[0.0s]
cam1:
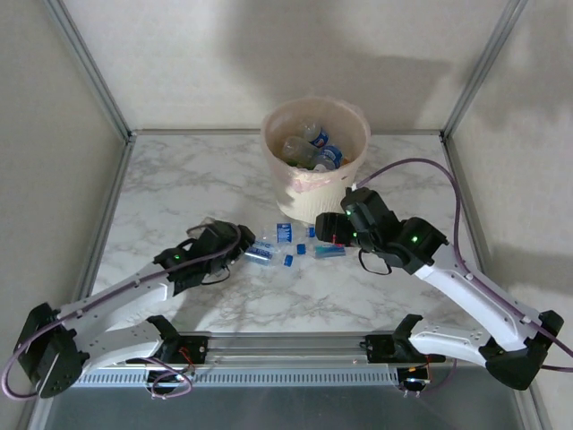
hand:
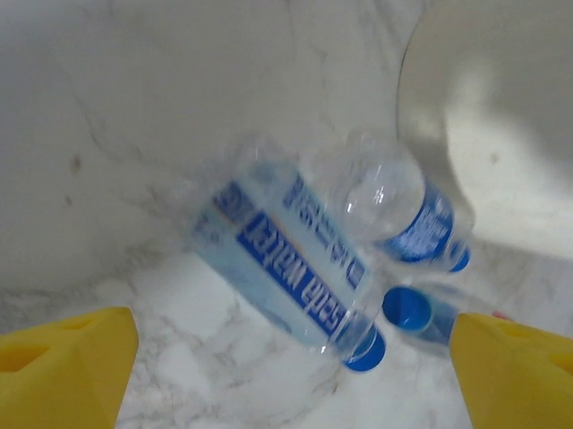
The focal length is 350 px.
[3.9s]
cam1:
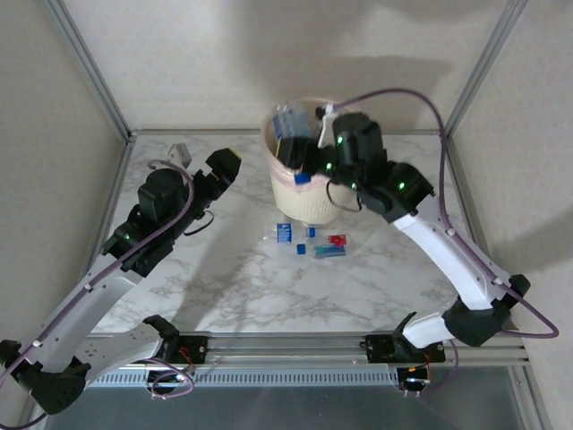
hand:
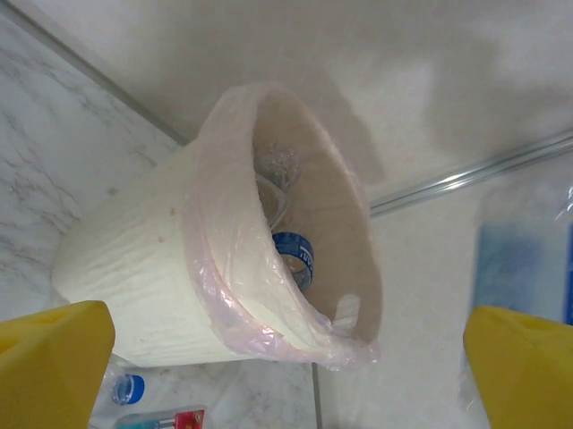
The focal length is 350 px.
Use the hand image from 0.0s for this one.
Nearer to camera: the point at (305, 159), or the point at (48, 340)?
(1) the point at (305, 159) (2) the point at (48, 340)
(2) the point at (48, 340)
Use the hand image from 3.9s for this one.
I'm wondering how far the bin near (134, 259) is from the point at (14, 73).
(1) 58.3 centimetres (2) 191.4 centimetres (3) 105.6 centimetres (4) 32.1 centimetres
(4) 32.1 centimetres
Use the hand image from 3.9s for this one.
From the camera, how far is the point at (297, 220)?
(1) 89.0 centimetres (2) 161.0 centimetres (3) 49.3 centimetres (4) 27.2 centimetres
(3) 49.3 centimetres
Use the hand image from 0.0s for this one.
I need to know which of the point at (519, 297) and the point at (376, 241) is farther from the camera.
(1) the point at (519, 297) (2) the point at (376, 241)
(1) the point at (519, 297)
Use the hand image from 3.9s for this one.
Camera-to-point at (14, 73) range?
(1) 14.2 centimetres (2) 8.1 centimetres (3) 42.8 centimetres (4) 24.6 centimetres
(3) 42.8 centimetres
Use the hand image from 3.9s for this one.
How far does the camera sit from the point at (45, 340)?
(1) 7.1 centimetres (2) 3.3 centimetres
(1) 7.1 centimetres
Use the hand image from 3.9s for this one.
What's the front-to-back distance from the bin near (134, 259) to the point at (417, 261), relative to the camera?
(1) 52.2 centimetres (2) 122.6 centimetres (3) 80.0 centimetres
(1) 52.2 centimetres
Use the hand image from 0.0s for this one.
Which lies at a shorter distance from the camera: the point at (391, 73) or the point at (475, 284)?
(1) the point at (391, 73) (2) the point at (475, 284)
(1) the point at (391, 73)
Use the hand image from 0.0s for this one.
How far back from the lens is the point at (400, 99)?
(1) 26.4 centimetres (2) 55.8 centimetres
(1) 26.4 centimetres
